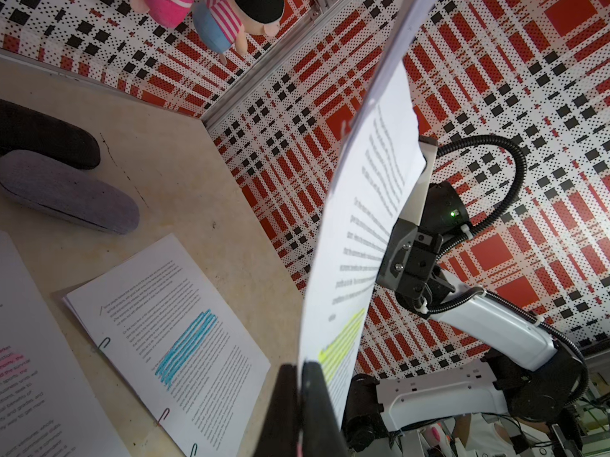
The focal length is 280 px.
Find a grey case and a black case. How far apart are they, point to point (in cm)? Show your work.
Grey case: pixel (67, 191), depth ≈ 34.9 cm
Black case: pixel (17, 129), depth ≈ 33.9 cm
Offset across the image ≈ 8.6 cm
Depth offset = 34.9 - 33.9 = 1.0 cm
Straight-line distance = sqrt(offset across the image^2 + depth offset^2) = sqrt(8.6^2 + 1.0^2) = 8.7 cm
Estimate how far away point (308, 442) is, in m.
0.063
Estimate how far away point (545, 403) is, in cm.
40.4
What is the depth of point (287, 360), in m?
0.607
